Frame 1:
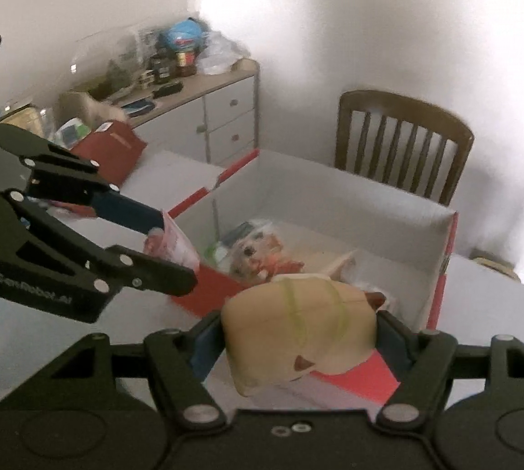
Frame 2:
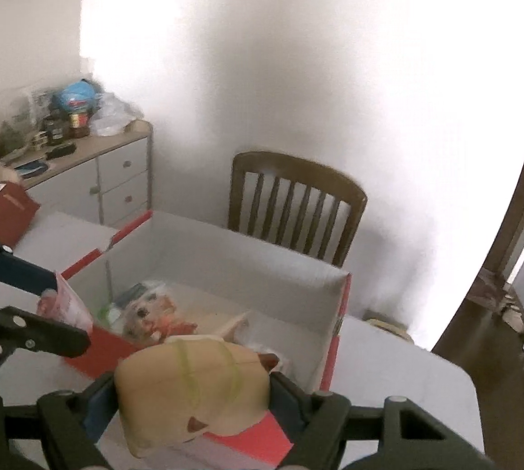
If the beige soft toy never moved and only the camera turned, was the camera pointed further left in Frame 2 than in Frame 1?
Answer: no
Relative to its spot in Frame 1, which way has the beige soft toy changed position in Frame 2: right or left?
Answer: left
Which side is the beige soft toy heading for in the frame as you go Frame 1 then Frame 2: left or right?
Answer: left
